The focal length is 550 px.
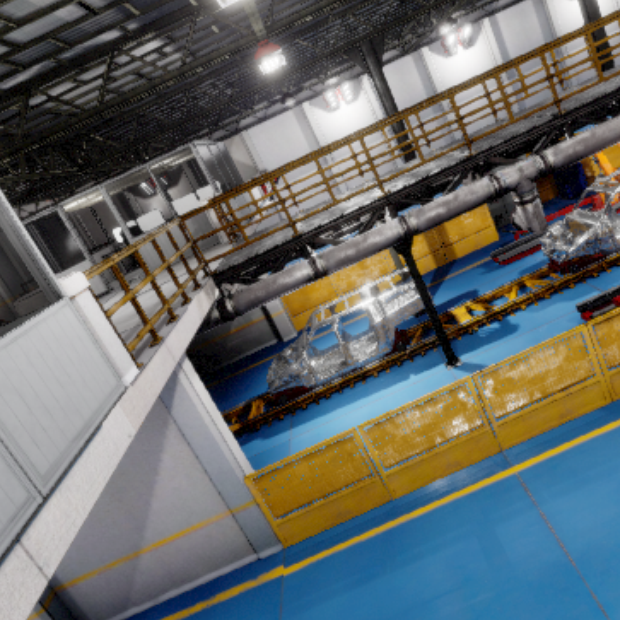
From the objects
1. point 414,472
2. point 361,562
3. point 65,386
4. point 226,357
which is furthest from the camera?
point 226,357

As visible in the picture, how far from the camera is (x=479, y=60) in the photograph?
1263 inches

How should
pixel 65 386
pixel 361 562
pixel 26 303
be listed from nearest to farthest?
1. pixel 65 386
2. pixel 26 303
3. pixel 361 562

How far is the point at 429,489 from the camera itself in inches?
353

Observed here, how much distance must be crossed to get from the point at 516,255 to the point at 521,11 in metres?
23.2

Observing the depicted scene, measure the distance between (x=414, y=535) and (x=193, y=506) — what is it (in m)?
3.57

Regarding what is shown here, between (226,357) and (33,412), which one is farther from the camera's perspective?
(226,357)

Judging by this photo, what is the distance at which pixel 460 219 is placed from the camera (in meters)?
18.8

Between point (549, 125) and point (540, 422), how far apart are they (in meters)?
6.09

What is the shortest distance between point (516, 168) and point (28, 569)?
9.99 m

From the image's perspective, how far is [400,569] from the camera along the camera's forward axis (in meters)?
7.77

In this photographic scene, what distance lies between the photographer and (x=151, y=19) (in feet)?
36.1

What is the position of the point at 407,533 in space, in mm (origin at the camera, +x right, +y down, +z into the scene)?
(1516, 3390, 8326)

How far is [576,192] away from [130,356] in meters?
17.7

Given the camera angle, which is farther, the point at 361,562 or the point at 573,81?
the point at 573,81

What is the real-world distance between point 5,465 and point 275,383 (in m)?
9.44

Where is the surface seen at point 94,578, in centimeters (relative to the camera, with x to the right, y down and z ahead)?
(-348, 440, 958)

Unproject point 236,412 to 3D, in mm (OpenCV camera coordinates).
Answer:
(-1913, 2761, 15229)

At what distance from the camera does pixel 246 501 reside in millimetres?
9146

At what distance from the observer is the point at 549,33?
31.6m

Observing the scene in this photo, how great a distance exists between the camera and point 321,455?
352 inches

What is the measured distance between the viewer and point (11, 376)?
4.76 meters
